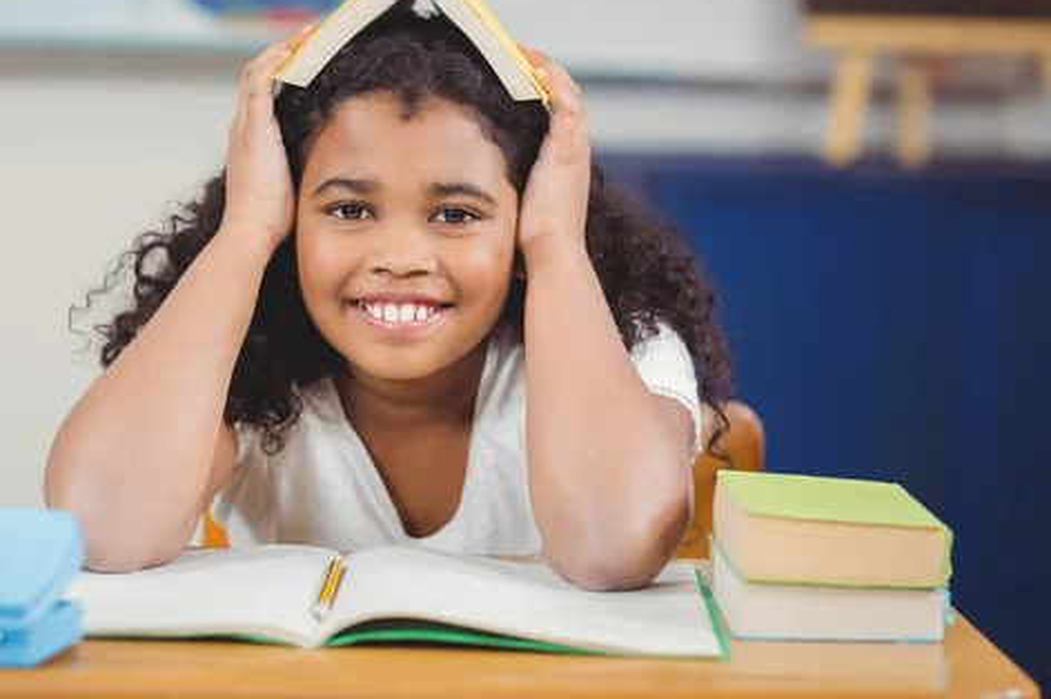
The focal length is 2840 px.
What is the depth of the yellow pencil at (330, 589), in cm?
193.6
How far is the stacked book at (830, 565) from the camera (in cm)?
187.2
